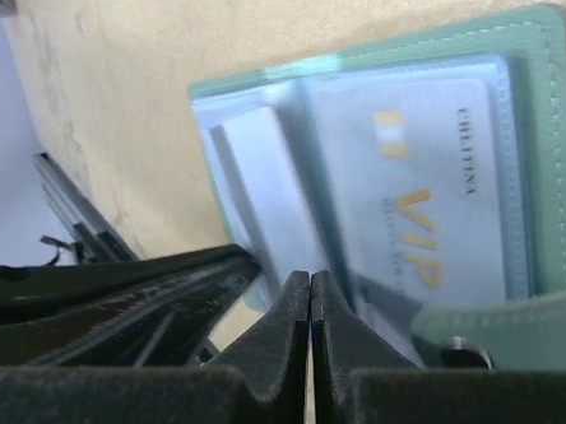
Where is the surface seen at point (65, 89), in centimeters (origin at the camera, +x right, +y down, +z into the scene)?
(-18.6, -10.4, 44.2)

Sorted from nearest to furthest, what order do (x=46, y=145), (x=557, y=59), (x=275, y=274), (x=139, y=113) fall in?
1. (x=557, y=59)
2. (x=275, y=274)
3. (x=139, y=113)
4. (x=46, y=145)

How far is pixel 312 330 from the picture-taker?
10.1 cm

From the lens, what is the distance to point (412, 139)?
112 millimetres

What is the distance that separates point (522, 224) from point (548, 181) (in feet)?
0.033

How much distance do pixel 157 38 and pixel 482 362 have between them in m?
0.209

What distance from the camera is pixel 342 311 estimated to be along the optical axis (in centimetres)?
10.6

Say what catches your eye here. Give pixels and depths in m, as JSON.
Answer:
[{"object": "VIP card", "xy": [434, 196], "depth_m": 0.113}, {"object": "holder", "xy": [548, 145], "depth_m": 0.091}]

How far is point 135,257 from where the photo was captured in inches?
16.88

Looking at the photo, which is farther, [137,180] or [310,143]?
[137,180]

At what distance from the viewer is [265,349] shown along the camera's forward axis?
8.6cm

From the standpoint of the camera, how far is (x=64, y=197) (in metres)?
0.629

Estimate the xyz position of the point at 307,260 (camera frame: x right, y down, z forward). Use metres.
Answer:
(0.008, 0.016, 0.166)

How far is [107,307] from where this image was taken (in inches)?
6.46

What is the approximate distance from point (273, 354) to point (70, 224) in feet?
1.978

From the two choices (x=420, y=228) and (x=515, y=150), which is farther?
(x=420, y=228)

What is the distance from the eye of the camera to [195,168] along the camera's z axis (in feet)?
0.826

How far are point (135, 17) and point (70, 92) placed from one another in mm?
202
